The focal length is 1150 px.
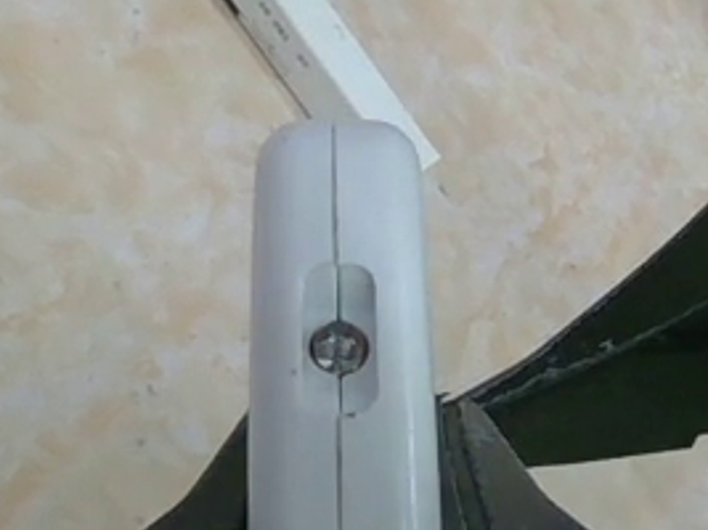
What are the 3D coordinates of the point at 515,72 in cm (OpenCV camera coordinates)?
(8.6, -10.2, 60.7)

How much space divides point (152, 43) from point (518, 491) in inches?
14.75

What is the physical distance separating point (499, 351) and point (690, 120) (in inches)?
10.92

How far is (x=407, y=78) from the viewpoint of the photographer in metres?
0.549

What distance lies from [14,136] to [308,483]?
328 mm

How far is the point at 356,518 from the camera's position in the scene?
0.098 metres

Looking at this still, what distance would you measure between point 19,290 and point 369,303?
0.291 m

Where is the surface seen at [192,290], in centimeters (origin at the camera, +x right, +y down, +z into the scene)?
(-5.8, 0.9, 41.6)

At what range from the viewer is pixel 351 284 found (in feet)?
0.343

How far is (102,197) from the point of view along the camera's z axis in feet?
1.346

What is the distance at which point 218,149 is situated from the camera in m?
0.454

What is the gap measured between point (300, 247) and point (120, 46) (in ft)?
1.186

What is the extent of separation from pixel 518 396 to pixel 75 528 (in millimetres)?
196

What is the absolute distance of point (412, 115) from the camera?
0.539 meters

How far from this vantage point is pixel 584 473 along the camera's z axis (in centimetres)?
50.3

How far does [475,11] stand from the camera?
612mm

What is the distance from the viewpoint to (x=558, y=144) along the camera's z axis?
60.5cm

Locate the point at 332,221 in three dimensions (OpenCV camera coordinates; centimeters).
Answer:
(-0.2, -0.4, 10.7)
